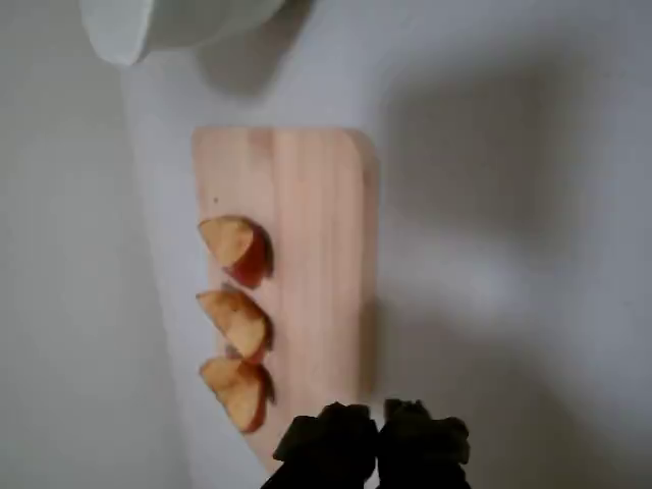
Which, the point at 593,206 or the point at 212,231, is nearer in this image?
the point at 593,206

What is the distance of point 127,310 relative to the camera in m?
0.511

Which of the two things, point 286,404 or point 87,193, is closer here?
point 286,404

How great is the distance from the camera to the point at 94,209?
46.0 centimetres

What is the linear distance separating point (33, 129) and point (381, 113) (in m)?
0.454

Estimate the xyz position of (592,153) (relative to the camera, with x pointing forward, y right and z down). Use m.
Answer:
(0.088, 0.073, -0.028)

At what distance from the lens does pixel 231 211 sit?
238 millimetres

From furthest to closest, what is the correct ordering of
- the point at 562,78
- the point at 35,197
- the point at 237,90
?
the point at 35,197, the point at 237,90, the point at 562,78

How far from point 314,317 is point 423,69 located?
125 millimetres

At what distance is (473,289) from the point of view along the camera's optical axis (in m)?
0.122

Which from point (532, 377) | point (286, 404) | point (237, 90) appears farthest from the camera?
point (286, 404)

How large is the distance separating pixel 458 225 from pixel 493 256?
0.048ft

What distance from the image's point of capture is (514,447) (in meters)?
0.127

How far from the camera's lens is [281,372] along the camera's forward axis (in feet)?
0.795

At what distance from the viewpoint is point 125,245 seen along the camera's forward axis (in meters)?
0.489

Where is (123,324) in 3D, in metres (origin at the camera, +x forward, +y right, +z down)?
(0.513, -0.252, 0.082)

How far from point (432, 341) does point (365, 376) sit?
4.7cm

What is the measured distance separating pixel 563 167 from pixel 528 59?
0.030 m

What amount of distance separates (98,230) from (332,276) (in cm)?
41.1

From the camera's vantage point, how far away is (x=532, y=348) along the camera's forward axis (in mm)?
113

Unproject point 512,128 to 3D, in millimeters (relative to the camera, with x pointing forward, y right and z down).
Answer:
(100, 60, -39)

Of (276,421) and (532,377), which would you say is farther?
(276,421)

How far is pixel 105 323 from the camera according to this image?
0.499 metres
